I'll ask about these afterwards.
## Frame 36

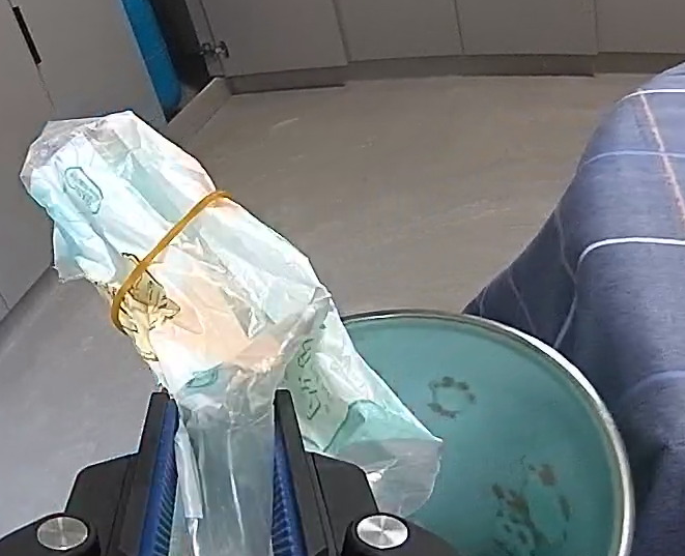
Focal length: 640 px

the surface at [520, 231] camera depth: 135.8 cm
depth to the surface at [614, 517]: 22.7 cm
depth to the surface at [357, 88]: 204.9 cm
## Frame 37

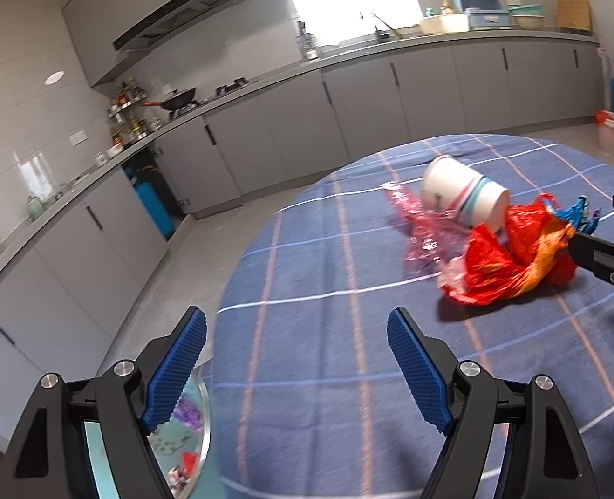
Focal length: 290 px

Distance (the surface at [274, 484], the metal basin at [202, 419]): 10.2 cm
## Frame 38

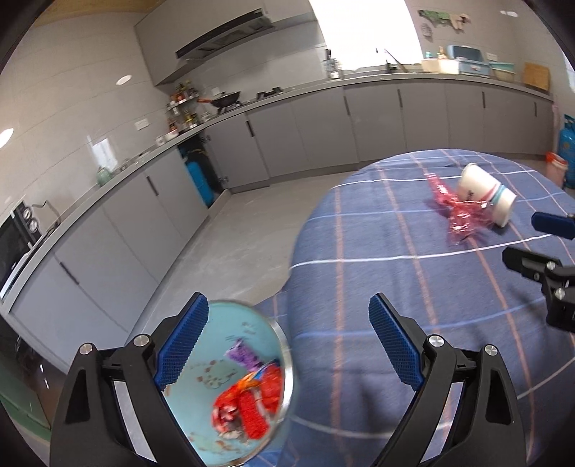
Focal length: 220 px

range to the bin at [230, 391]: 26.8 cm
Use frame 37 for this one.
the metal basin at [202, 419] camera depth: 21.4 cm
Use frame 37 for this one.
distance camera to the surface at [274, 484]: 14.1 cm
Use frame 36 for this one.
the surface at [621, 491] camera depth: 23.4 cm
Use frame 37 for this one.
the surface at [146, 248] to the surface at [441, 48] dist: 220.0 cm
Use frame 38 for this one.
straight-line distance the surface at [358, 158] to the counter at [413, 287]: 172.8 cm
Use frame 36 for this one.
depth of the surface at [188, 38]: 213.8 cm
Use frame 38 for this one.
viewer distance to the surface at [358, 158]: 170.8 cm
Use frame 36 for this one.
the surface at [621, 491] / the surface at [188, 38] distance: 222.4 cm
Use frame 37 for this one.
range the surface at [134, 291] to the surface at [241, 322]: 146.1 cm
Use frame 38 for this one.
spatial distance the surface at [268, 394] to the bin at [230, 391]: 7.1 cm
